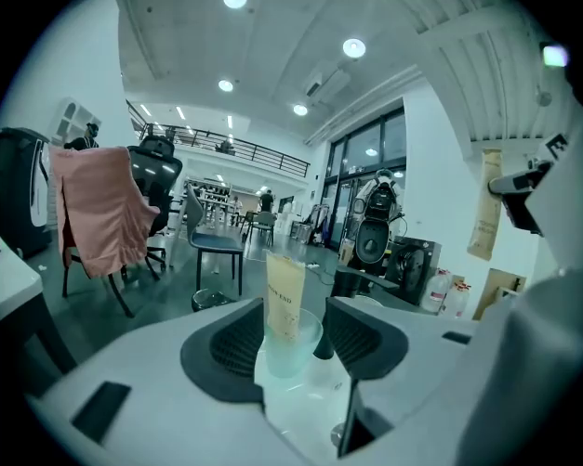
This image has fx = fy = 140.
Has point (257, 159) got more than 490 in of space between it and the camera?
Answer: Nope.
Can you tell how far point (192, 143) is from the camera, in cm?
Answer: Roughly 430.7 cm from the viewpoint.
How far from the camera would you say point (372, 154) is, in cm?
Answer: I'd say 344.7 cm.
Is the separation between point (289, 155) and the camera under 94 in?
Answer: Nope.
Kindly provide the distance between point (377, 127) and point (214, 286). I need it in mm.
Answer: Best guess: 5399 mm.
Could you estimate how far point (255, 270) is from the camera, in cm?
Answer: Maybe 168.9 cm.
